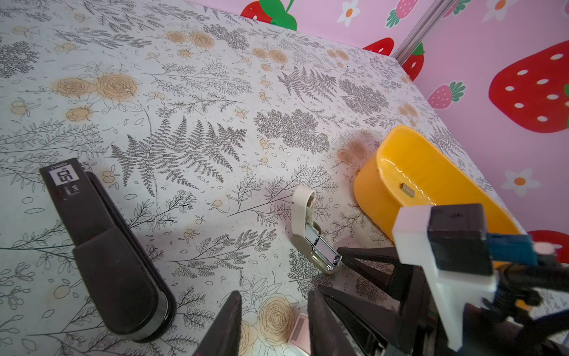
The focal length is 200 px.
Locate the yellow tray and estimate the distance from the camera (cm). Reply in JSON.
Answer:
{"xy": [369, 182], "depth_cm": 26.3}

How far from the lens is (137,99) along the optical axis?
0.821ft

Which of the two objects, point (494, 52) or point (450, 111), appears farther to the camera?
point (450, 111)

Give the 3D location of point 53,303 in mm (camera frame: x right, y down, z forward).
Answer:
(-168, 82, 149)

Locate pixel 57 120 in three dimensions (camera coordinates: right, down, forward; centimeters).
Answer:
(-22.8, -6.4, 20.7)

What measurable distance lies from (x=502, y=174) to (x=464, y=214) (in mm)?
605

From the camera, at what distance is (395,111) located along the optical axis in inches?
18.98

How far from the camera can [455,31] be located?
1.860ft

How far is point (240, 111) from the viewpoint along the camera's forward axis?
11.93 inches

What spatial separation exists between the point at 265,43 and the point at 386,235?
1.346 ft

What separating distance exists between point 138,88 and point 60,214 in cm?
18.4

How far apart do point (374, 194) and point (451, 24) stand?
0.67 metres

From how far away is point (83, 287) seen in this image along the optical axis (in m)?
0.16

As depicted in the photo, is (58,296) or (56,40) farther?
(56,40)

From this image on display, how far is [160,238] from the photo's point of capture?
0.19 meters

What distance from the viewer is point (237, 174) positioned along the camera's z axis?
0.25 m

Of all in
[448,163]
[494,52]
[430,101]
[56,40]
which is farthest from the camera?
[430,101]

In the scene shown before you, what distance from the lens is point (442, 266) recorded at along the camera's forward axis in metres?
0.12
